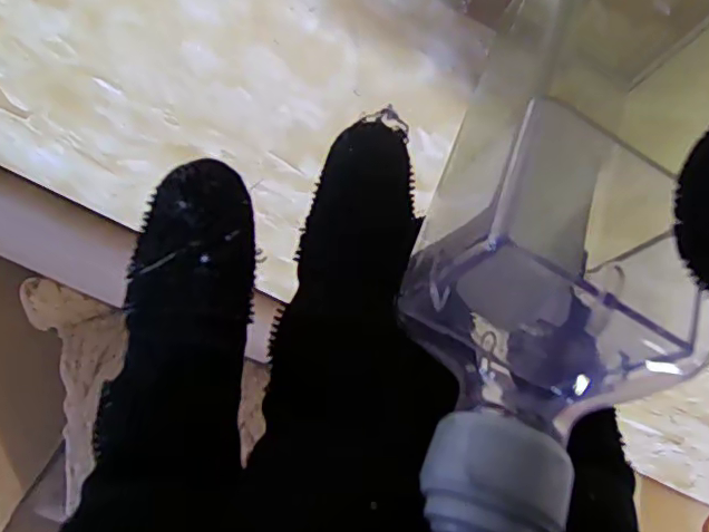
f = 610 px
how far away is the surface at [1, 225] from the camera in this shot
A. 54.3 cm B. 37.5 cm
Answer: B. 37.5 cm
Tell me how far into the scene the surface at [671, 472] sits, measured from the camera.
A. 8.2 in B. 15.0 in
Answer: B. 15.0 in
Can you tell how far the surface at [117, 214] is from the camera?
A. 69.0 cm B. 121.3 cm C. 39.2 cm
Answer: C. 39.2 cm
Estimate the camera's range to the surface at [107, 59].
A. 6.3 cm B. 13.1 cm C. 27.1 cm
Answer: C. 27.1 cm
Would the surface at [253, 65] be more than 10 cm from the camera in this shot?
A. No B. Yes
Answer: B. Yes
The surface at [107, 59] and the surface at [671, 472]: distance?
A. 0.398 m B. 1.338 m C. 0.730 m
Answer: A. 0.398 m
